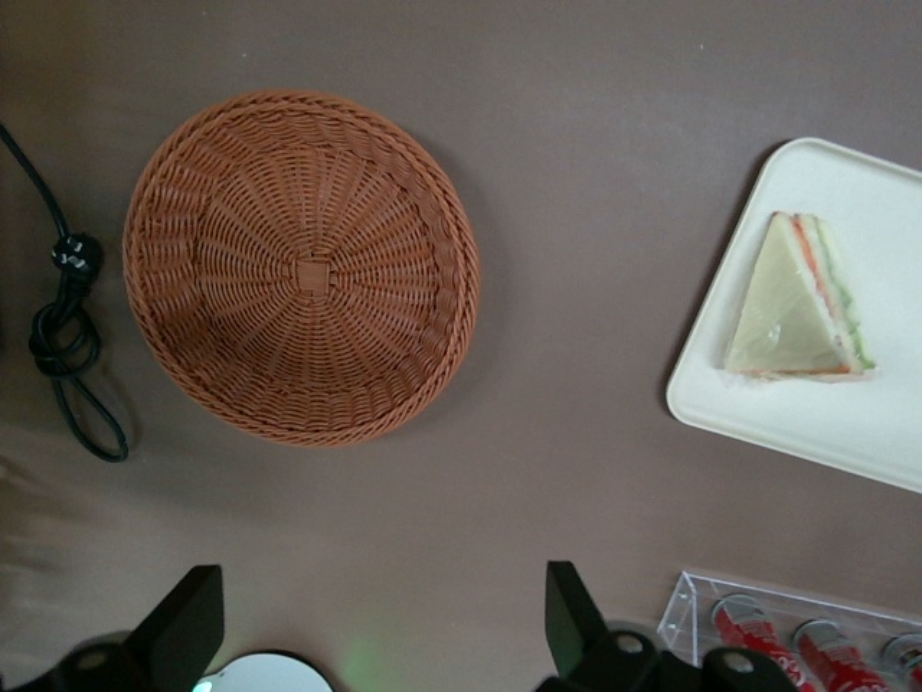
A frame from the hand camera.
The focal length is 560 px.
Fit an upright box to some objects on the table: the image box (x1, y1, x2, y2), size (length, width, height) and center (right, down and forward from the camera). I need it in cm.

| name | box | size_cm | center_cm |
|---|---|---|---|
| brown wicker basket | [124, 91, 480, 445] | [28.2, 28.1, 5.6] | [-13.0, -6.0, 48.4] |

